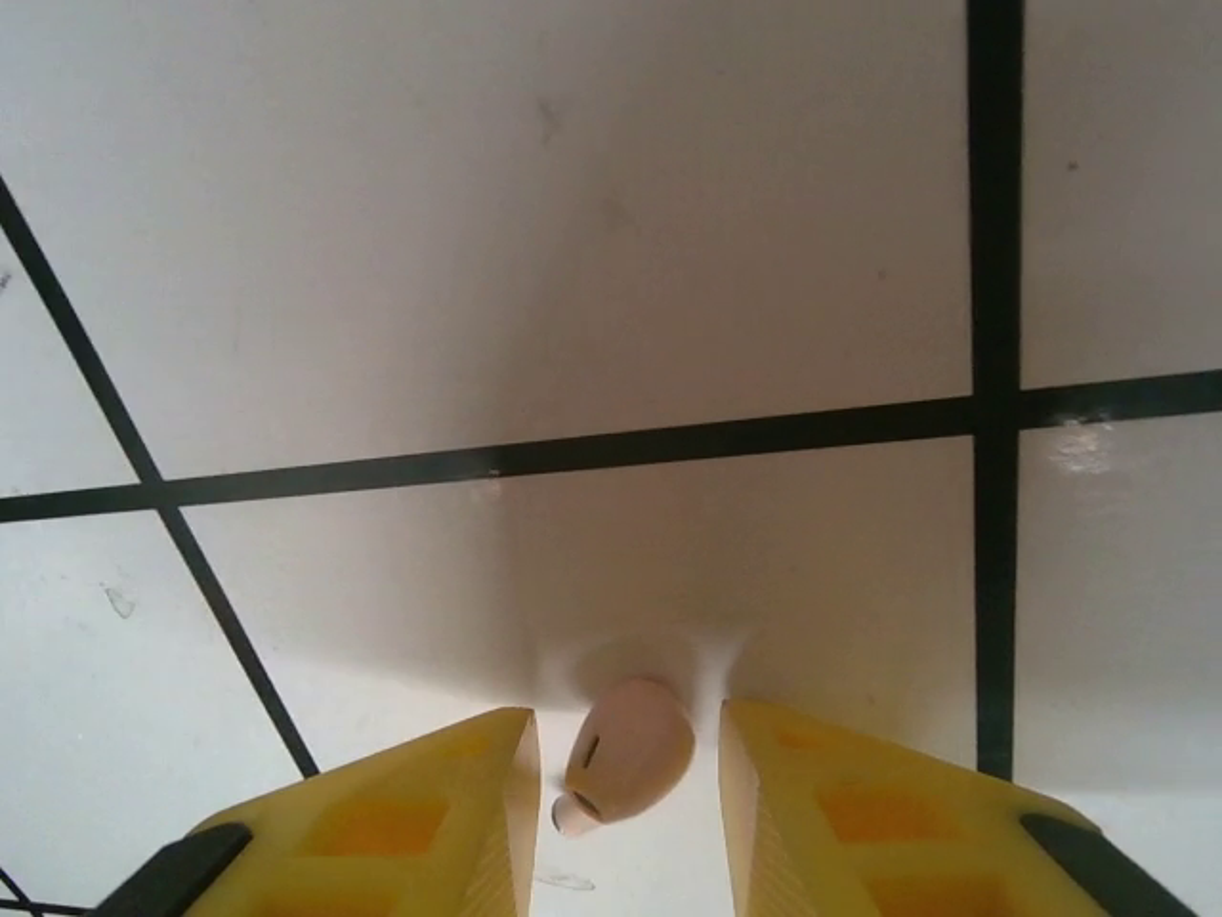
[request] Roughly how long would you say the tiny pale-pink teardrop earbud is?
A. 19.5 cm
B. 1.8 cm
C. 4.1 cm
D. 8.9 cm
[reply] B
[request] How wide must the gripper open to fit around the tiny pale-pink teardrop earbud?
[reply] 1.3 cm
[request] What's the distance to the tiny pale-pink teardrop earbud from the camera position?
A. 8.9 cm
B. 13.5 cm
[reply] A
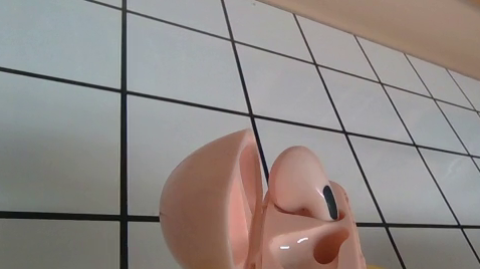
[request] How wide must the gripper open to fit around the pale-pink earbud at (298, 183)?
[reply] 1.3 cm
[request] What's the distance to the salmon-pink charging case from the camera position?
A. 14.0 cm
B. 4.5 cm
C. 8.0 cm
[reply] C
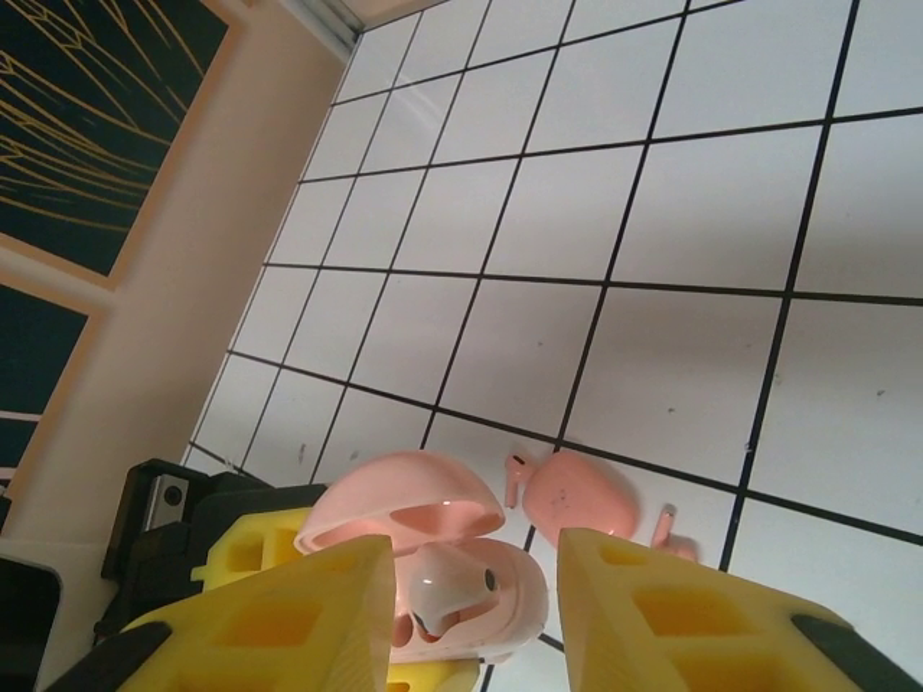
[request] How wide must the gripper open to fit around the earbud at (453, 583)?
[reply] 1.6 cm
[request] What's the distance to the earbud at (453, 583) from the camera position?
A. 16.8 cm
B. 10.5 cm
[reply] B
